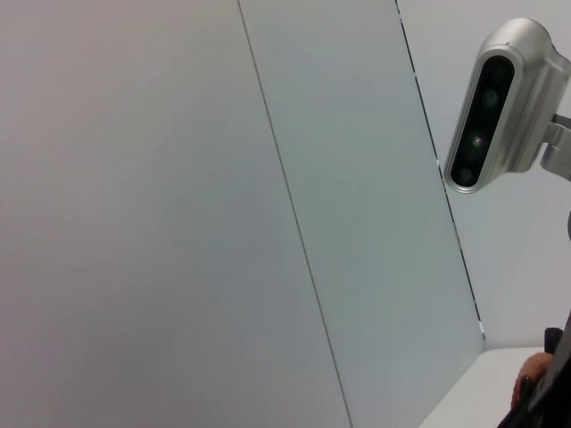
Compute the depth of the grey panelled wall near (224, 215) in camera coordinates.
0.483 m
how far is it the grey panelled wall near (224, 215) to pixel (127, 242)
0.103 m
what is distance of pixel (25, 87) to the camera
0.366 m
